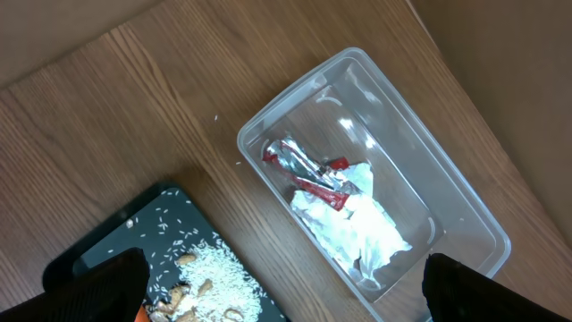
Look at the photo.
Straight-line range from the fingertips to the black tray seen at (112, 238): 36.6 cm.
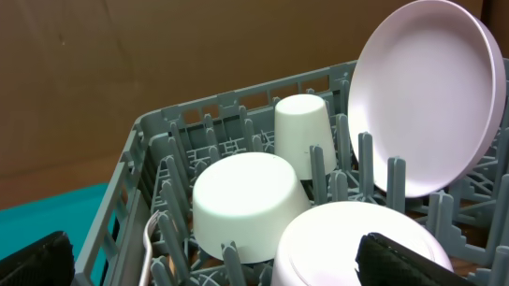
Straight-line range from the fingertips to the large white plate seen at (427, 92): 28.6 cm.
